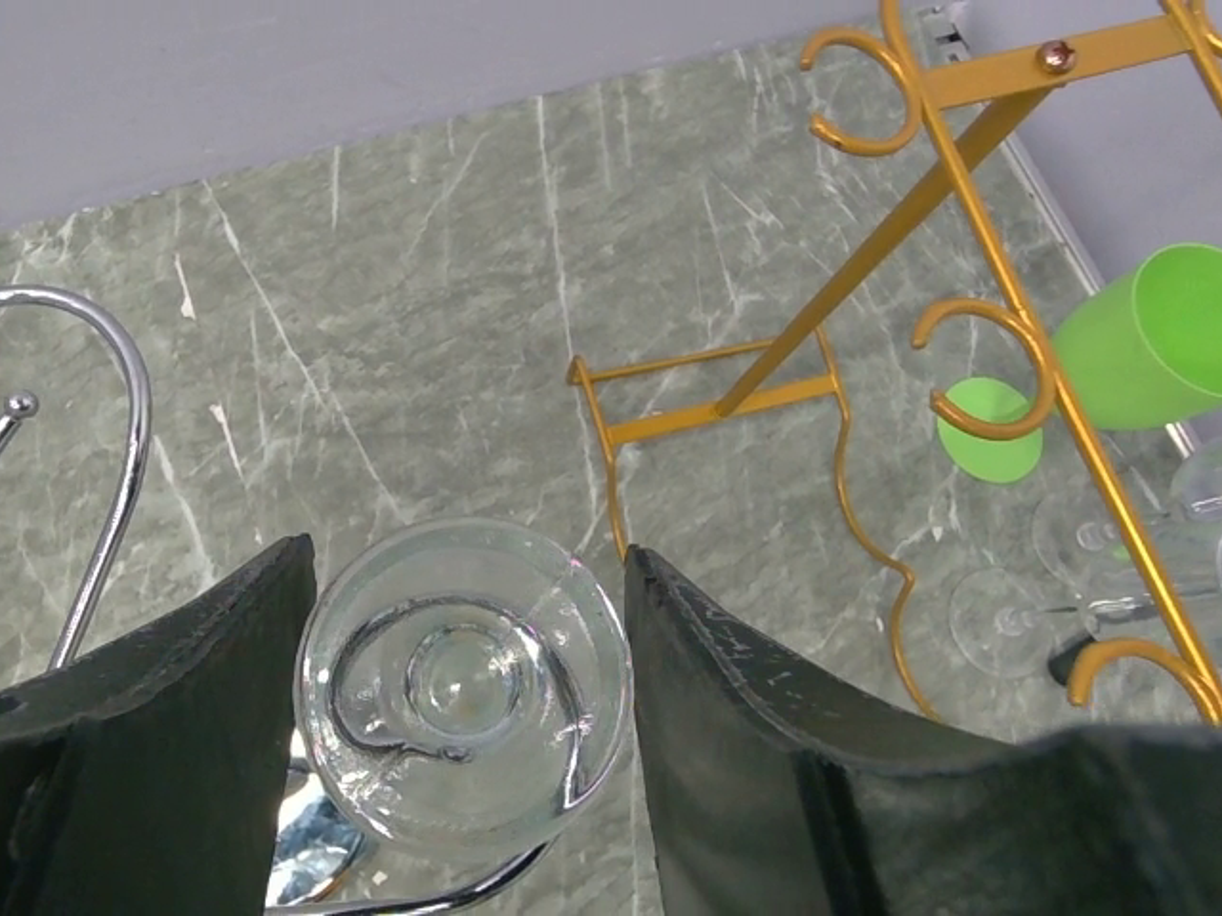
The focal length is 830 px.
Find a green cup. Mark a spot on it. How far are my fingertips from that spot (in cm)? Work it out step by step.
Where the fingertips would meet: pixel (473, 560), depth ≈ 14.9 cm
Green cup: pixel (1142, 352), depth ≈ 38.7 cm
Ahead = object depth − fingertip depth = 38.7 − 14.9 = 23.8 cm
Right of the fingertips ≈ 30.8 cm
Down from the fingertips ≈ -7.0 cm
Distance = √(ahead² + right² + down²) = √(23.8² + 30.8² + (-7.0)²) = 39.5 cm
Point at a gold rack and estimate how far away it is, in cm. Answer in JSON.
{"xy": [1007, 81], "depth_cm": 21.0}
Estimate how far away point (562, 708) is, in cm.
14.4
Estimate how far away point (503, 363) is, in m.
0.533
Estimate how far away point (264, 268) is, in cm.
53.6
